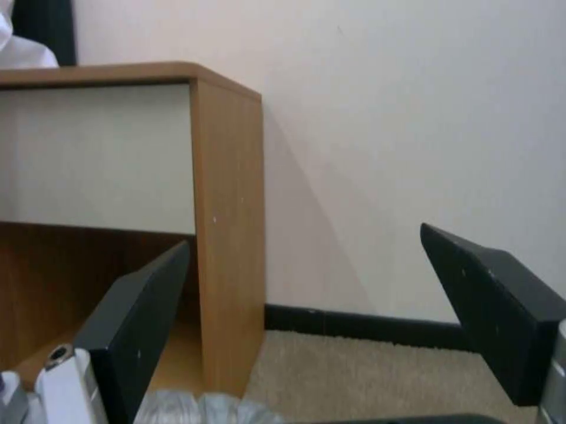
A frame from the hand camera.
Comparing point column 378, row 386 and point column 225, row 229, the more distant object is point column 378, row 386.
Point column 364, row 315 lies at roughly 0.734 m from the camera.
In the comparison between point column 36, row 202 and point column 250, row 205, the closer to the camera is point column 36, row 202.
